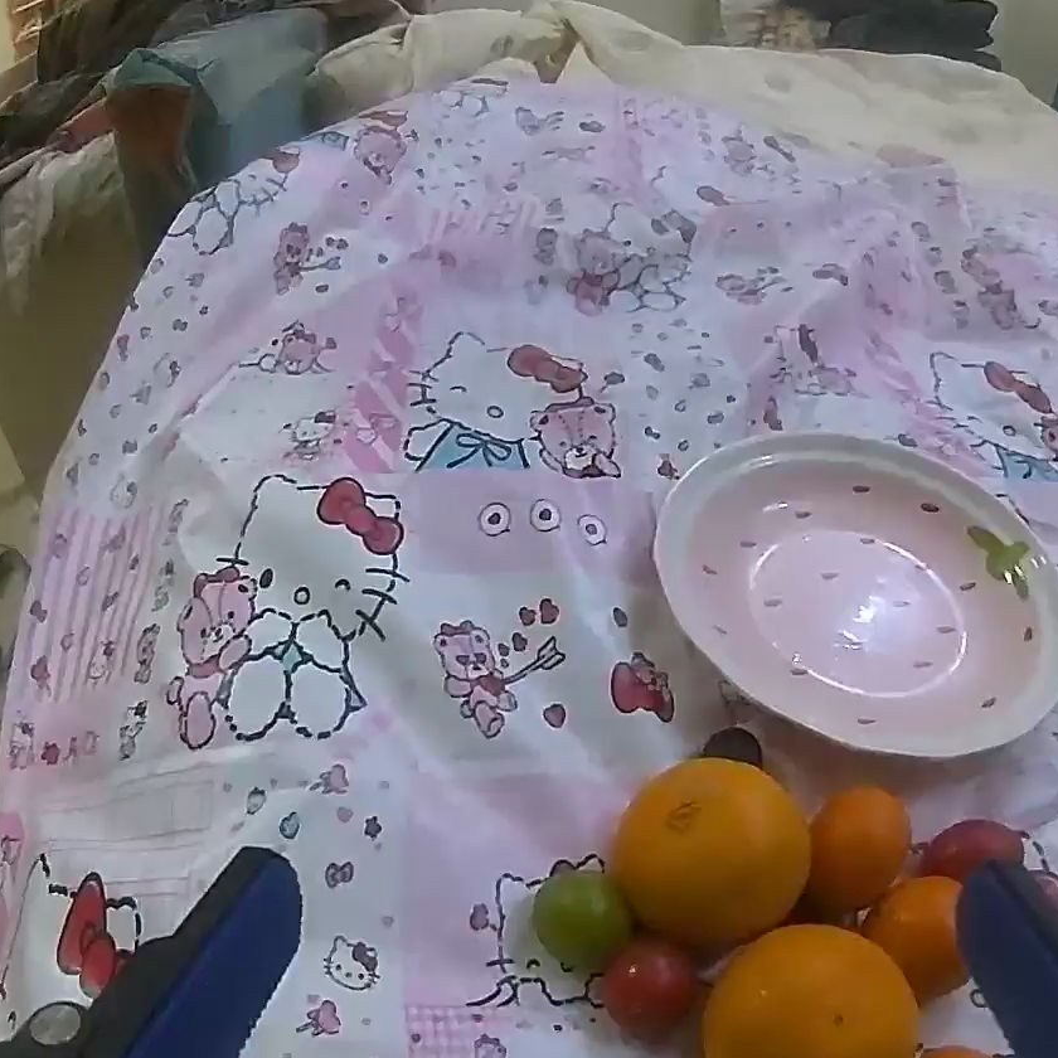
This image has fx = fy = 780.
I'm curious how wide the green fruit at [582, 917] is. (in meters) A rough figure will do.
Approx. 0.03 m
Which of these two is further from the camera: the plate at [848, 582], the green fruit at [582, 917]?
The plate
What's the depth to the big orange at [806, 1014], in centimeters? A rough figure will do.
Approx. 19 cm
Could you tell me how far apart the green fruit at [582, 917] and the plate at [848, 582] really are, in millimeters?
Approx. 213 mm
